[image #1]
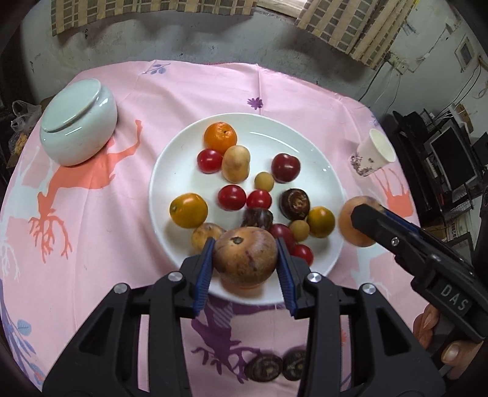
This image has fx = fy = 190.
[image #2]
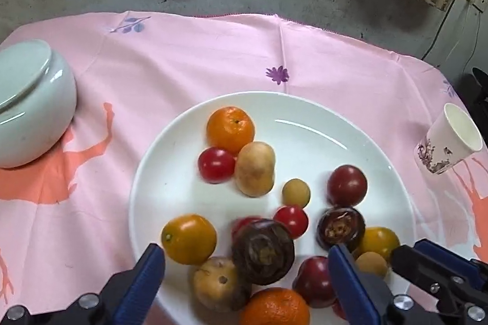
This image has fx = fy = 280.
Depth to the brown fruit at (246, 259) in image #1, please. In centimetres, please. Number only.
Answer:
9.7
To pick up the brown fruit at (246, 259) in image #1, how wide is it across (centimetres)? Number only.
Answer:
3.7
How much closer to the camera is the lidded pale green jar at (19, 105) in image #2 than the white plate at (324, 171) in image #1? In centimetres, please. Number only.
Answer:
9.8
